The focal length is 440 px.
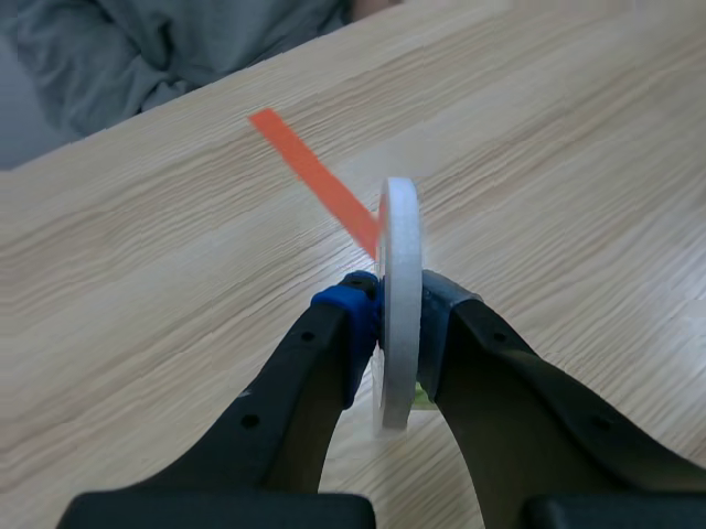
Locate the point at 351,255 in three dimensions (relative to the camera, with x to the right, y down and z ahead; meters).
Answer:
(-0.003, -0.012, 0.263)

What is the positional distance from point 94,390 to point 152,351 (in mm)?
35

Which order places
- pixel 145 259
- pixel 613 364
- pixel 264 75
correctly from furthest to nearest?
pixel 264 75, pixel 145 259, pixel 613 364

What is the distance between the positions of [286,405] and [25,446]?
0.713 feet

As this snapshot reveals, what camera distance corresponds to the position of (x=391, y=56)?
0.377 metres

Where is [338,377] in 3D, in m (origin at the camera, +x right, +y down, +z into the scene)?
(-0.004, 0.025, 0.103)

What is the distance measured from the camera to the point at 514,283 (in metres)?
0.244

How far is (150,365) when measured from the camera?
0.233m

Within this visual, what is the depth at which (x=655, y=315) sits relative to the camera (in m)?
0.228

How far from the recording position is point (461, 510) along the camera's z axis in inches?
7.27

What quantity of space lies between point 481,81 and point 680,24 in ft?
0.624

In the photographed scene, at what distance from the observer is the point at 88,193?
12.19 inches

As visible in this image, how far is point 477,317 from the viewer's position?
3.99 inches

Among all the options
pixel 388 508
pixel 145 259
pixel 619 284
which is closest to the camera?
pixel 388 508

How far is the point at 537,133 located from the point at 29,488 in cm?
36.6

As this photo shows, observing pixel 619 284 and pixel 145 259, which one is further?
pixel 145 259

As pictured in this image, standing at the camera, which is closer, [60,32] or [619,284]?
[619,284]

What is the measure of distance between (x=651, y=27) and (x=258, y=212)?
37.7 cm

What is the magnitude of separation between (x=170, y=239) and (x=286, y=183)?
0.279ft

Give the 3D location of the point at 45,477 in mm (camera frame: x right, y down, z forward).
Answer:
(-149, 98, 205)

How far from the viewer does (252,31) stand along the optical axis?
20.52 inches

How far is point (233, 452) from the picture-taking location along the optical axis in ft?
0.207

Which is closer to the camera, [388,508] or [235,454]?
[235,454]
